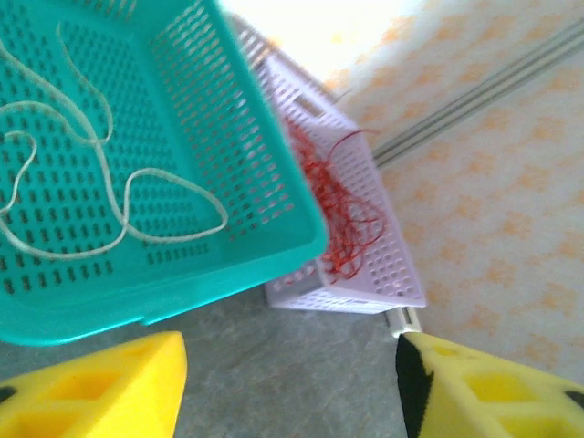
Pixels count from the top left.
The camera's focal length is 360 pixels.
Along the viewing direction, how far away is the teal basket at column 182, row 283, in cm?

18.5 centimetres

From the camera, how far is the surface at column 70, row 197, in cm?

26.7 centimetres

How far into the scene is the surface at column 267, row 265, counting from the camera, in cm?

24.5 centimetres

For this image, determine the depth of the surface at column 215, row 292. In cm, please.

20.0 centimetres

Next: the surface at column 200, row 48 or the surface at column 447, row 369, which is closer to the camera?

the surface at column 447, row 369

